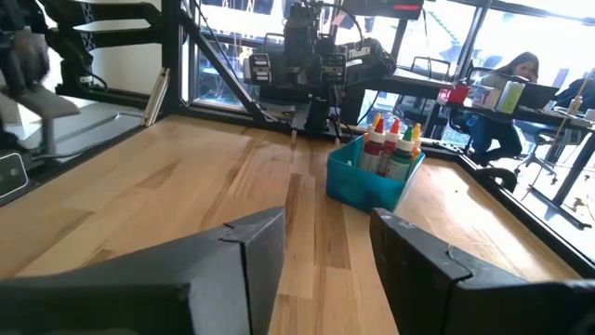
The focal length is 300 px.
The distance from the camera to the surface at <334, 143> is 0.729 metres.
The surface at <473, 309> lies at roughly 0.052 metres from the camera.
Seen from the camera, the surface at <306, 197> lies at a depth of 0.477 metres.
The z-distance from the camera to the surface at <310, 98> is 0.733 metres.
